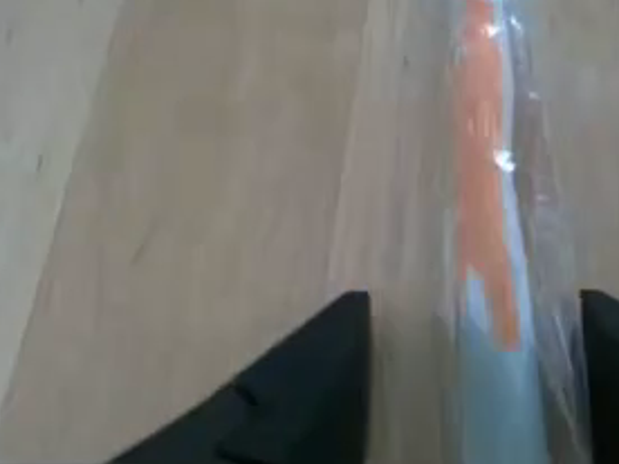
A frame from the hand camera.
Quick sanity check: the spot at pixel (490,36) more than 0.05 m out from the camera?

Yes

